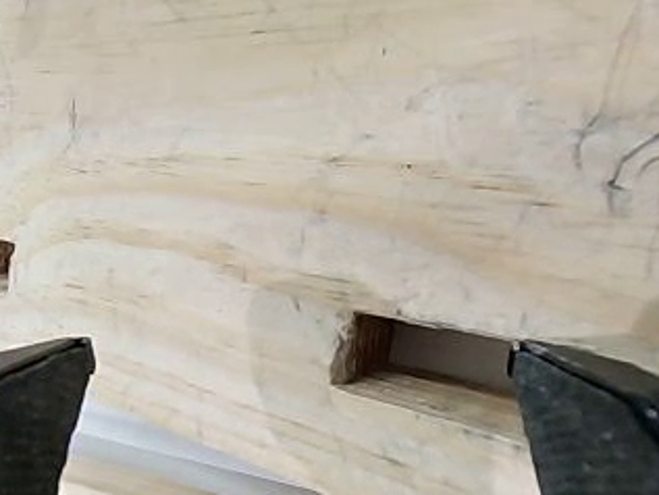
what depth is pixel (645, 165) at
approximately 101 mm
Work out how far pixel (269, 427) is from the camera's viewpoint.
approximately 125 mm
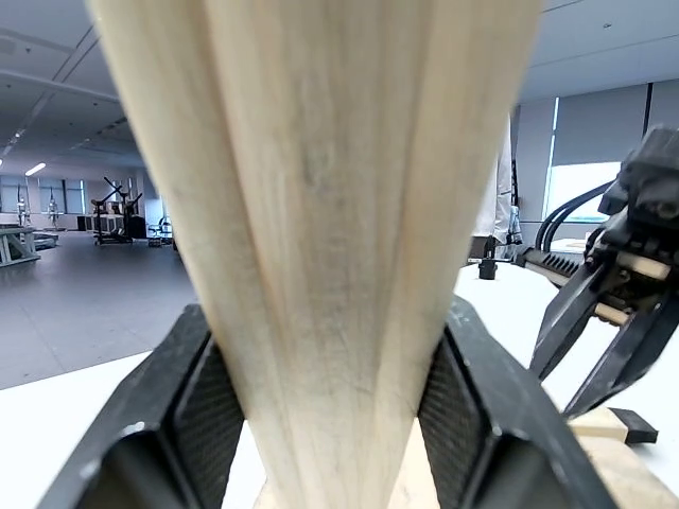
what depth is pixel (547, 355) at
approximately 149 mm
Work out how far pixel (382, 170) is from the camera's viewpoint.
approximately 46 mm
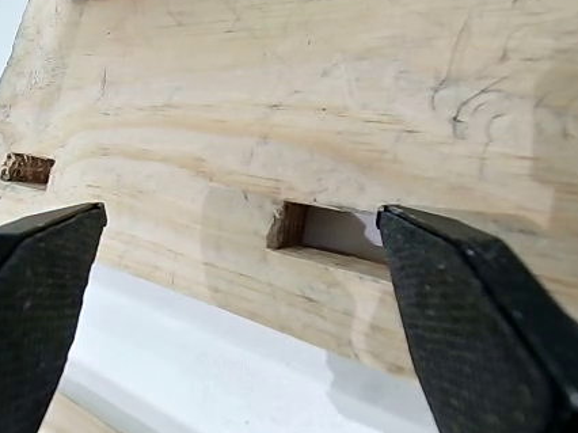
what depth is pixel (49, 386) at
approximately 73 mm
Work out how far pixel (219, 308) is from the camera's viewpoint.
approximately 132 mm
